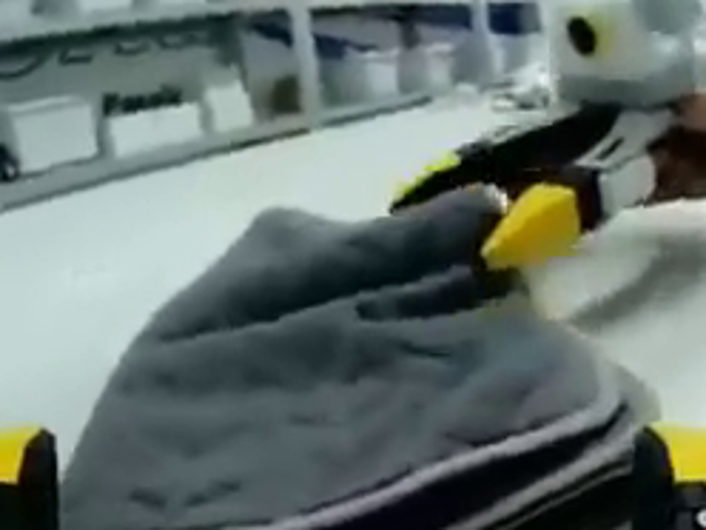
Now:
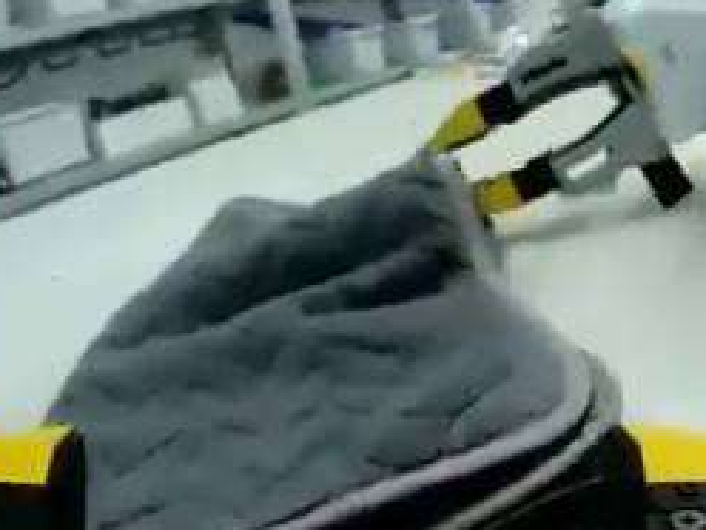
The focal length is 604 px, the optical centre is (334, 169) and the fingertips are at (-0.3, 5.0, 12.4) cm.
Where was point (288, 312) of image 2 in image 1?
[345, 314]
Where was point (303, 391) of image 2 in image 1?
[364, 386]
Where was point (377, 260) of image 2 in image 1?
[432, 273]
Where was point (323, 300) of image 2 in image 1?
[377, 306]
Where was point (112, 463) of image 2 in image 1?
[179, 446]
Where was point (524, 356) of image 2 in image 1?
[564, 360]
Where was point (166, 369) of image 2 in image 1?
[226, 360]
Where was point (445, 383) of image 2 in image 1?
[494, 382]
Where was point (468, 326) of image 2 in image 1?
[513, 334]
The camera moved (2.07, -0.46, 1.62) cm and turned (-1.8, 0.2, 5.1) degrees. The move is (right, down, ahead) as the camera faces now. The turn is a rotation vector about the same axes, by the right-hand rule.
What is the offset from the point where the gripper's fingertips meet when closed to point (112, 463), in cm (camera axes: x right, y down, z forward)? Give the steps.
In image 1: (179, 446)
Lens distortion: too large to triangulate
Depth: about 15.4 cm
Right of the camera: about -6.5 cm
Down from the camera: about 8.6 cm
Offset = (right, down, depth) - fingertips = (-6.5, 8.6, 15.4) - (-0.3, 5.0, 12.4) = (-6.2, 3.6, 3.0) cm
Between the fingers? no
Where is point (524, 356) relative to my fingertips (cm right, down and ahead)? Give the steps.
In image 1: (564, 360)
Lens distortion: too large to triangulate
Depth: about 14.9 cm
Right of the camera: about 5.0 cm
Down from the camera: about 4.9 cm
Offset = (right, down, depth) - fingertips = (5.0, 4.9, 14.9) - (-0.3, 5.0, 12.4) = (5.3, -0.1, 2.5) cm
Between the fingers? no
